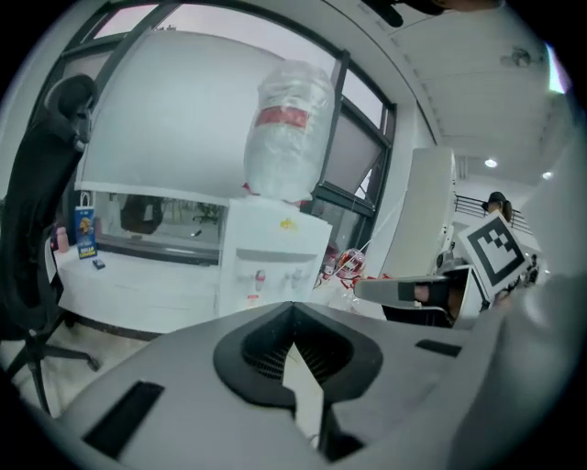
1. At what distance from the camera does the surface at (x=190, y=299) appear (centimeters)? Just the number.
54.0
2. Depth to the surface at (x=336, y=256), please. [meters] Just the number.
1.528
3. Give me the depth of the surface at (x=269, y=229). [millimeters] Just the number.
320
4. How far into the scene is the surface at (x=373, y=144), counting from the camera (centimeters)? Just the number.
123.4
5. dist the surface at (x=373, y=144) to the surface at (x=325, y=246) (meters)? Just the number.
1.530
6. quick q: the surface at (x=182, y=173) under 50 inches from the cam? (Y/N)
Y.
